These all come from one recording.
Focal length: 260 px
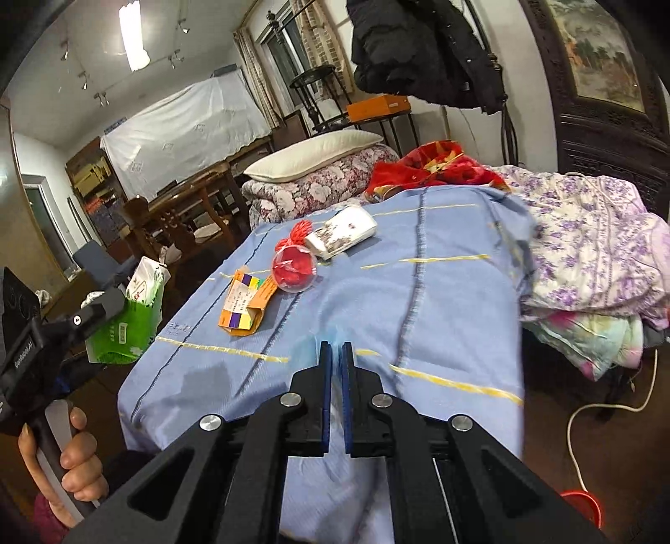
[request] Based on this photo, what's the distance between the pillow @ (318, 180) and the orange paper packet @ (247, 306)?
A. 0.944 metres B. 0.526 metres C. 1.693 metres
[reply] A.
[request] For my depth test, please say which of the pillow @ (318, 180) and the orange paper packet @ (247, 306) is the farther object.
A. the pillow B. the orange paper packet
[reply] A.
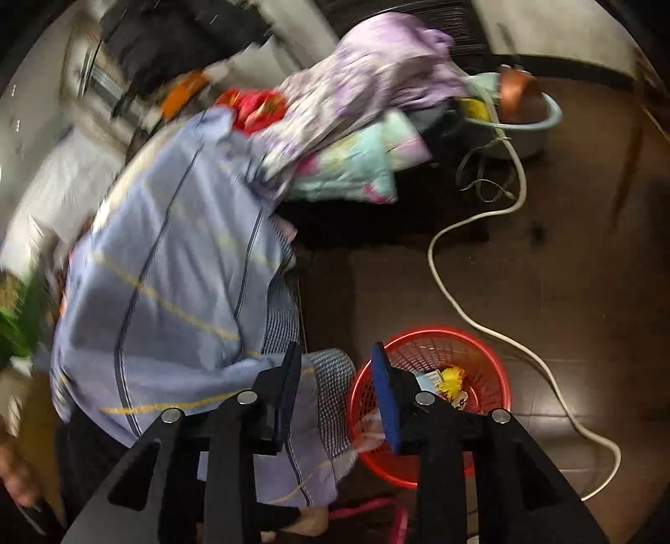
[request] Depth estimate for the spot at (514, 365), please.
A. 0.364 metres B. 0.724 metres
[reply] A.
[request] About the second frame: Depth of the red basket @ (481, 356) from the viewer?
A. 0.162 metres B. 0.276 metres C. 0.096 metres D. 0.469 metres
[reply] B.
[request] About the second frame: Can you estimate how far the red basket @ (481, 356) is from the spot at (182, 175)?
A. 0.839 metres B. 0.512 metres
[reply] B.
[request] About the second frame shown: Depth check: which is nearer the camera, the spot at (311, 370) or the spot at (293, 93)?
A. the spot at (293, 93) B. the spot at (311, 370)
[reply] B.
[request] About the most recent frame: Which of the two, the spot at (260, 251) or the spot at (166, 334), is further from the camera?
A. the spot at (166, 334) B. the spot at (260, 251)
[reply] B.
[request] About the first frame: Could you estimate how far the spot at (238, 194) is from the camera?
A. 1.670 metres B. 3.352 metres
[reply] A.
